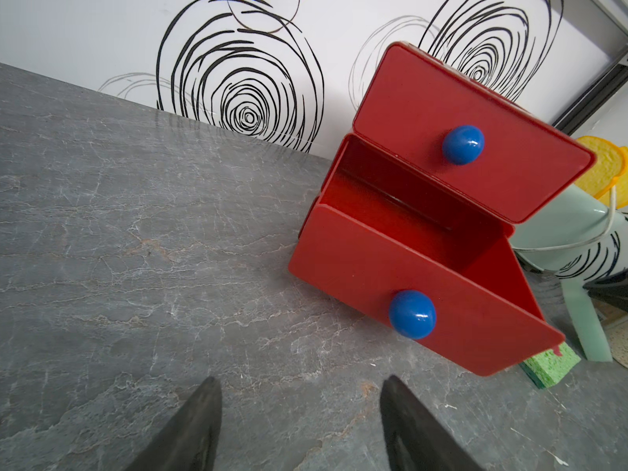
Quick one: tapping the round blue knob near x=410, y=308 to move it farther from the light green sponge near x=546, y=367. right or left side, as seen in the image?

right

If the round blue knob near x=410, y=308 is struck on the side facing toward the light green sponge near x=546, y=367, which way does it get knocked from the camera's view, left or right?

left

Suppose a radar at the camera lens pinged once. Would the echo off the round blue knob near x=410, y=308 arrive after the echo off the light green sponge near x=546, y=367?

no

